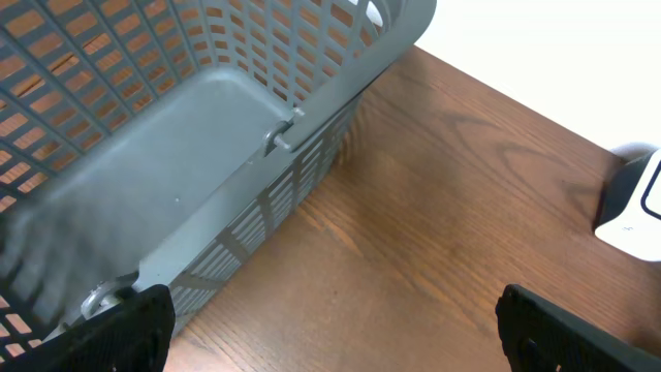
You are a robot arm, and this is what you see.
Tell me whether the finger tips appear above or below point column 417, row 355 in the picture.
above
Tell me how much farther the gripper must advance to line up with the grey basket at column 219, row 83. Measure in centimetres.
41.4 centimetres
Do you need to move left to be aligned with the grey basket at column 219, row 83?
yep
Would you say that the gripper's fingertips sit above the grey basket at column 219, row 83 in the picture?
nope
